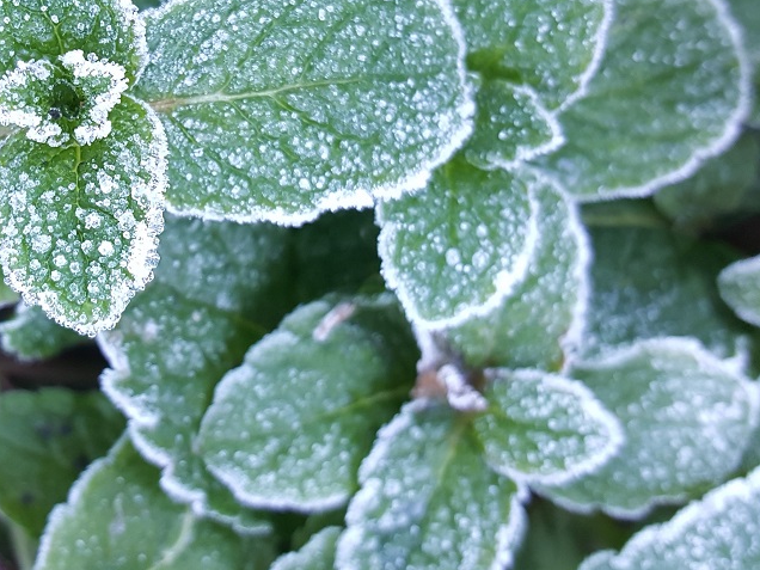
**Question:** From the camera, how far is the rosette of small leaves near (13, 120)? Use a full sentence.
**Answer:** Looking through the camera, the rosette of small leaves near (13, 120) is about 14.0 centimeters away.

**Question:** Check which of the point at (207, 351) and the point at (96, 279) is farther from the camera. Use a full sentence.
**Answer:** Comparing the point at (207, 351) with the point at (96, 279), the object at greater depth is the point at (207, 351).

**Question:** Measure the straight-line distance from the rosette of small leaves near (13, 120) to the frosted leaf near (304, 90). Use a full sentence.
**Answer:** The vector from the rosette of small leaves near (13, 120) to the frosted leaf near (304, 90) has a length of 2.7 centimeters.

**Question:** Work out how far the frosted leaf near (304, 90) is from the camera's viewpoint. Use a full sentence.
**Answer:** The z-distance from the camera to the frosted leaf near (304, 90) is 15.3 centimeters.

**Question:** Camera-to-point at (250, 73) range? Use a full sentence.
**Answer:** The z-distance from the camera to the point at (250, 73) is 15.2 centimeters.

**Question:** The point at (250, 73) to the point at (495, 135), how far? Reply in plain English.
**Answer:** Straight-line distance, the point at (250, 73) to the point at (495, 135): 2.8 centimeters.

